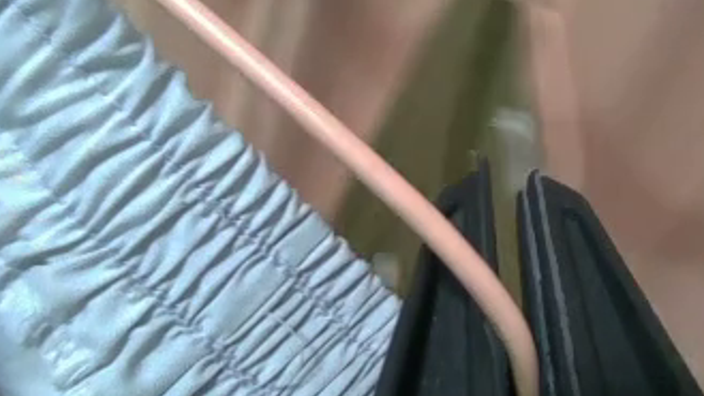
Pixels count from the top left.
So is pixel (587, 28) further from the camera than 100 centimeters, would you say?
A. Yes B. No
B
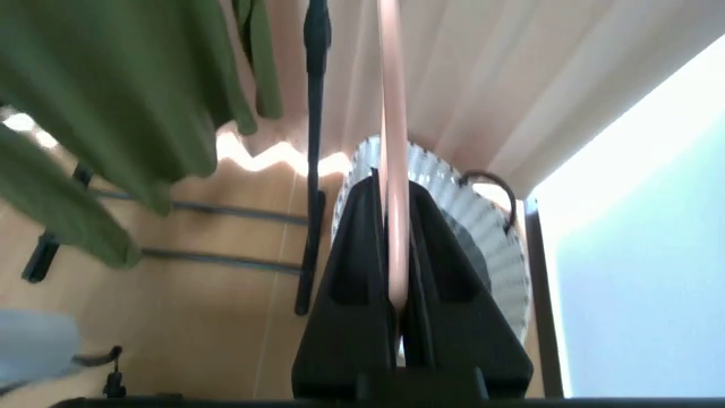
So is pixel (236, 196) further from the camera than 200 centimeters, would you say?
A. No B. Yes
A
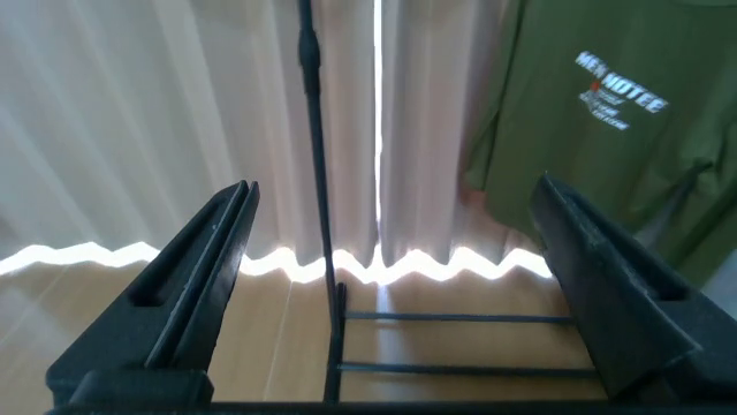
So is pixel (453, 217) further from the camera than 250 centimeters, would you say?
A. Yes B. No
B
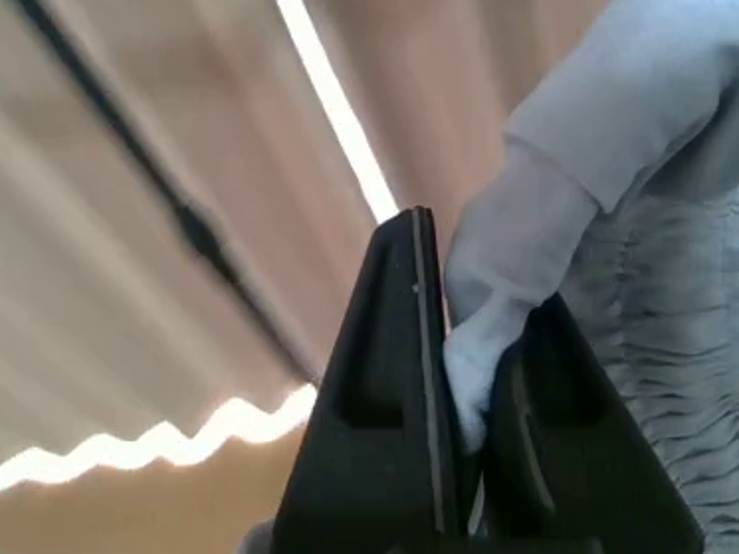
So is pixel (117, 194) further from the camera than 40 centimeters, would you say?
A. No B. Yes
B
